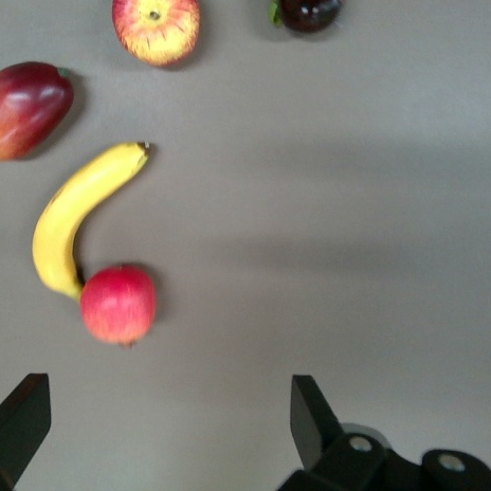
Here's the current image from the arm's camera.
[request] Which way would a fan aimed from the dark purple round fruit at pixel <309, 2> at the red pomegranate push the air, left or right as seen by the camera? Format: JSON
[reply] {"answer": "left"}
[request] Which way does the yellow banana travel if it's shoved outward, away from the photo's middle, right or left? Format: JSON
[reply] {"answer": "left"}
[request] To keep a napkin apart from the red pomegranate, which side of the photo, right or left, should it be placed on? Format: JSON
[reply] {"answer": "right"}
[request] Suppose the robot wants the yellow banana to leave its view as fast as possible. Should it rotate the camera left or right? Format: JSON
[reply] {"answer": "right"}
